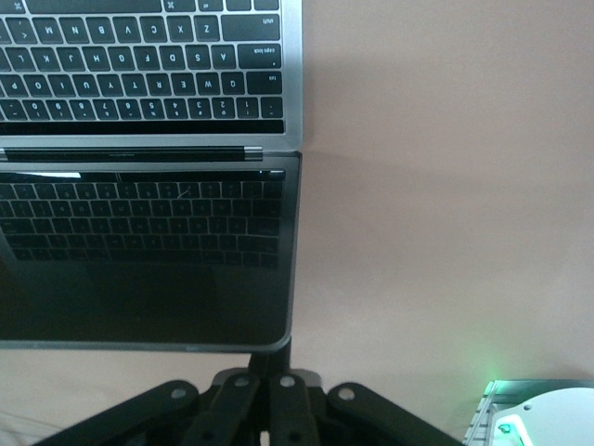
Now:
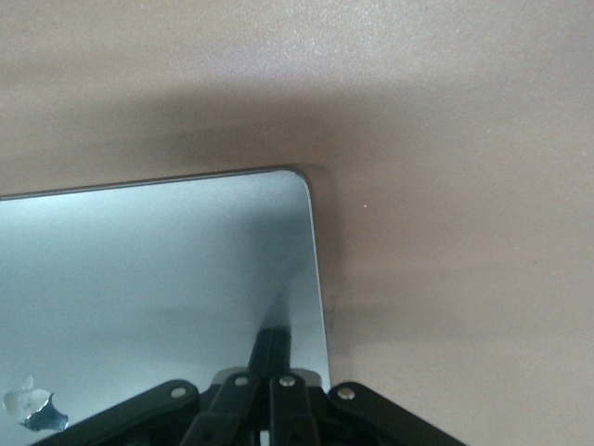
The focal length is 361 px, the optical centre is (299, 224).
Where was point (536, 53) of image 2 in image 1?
out of view
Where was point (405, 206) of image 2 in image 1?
out of view
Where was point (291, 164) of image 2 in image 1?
out of view
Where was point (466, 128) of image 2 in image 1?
out of view
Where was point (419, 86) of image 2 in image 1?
out of view
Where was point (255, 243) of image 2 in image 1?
out of view
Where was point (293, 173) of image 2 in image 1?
out of view
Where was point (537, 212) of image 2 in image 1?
out of view
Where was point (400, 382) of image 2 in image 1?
[352, 20]
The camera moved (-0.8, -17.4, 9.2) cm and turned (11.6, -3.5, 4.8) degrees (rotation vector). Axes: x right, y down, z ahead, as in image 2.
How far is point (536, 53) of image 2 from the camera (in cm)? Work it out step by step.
Same point in image 1: out of view, so can't triangulate
Depth by eye ~ 12.6 cm
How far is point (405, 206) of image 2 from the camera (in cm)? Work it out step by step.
Same point in image 1: out of view, so can't triangulate
Depth by eye ~ 14.8 cm
